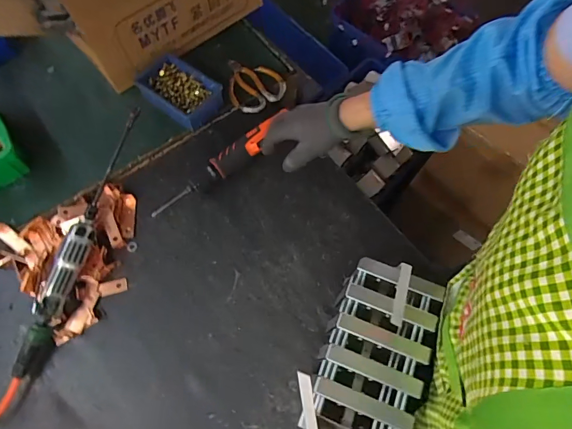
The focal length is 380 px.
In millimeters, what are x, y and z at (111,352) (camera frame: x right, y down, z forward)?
(-261, 206, 569)

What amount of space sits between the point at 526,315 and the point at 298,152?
1.259 feet

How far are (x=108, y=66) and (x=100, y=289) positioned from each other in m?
0.39

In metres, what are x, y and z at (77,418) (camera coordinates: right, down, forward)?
(-0.299, 0.293, 0.545)

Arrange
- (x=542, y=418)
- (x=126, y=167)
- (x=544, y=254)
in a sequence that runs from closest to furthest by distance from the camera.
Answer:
(x=542, y=418) → (x=544, y=254) → (x=126, y=167)

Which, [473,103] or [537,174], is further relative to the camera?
[473,103]

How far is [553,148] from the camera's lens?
0.775 feet

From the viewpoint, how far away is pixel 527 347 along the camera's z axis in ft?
0.66

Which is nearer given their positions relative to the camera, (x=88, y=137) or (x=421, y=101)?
(x=421, y=101)

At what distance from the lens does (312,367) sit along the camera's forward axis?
0.57 metres

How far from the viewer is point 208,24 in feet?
2.49

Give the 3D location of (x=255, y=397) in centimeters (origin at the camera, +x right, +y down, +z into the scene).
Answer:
(-4.5, 27.0, 56.1)

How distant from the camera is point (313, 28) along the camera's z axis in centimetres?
192.9

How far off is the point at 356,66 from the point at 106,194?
1.23 meters

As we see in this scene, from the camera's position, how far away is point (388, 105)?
1.487ft

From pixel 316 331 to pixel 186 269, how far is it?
0.771 ft

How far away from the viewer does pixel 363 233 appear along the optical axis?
66.2cm

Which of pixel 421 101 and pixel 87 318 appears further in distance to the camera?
pixel 87 318

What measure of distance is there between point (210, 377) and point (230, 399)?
44 millimetres

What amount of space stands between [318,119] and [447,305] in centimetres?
29.9

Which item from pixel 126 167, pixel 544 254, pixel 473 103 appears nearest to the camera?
pixel 544 254

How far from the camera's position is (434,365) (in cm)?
47.0

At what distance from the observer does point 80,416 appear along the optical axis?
0.55 m
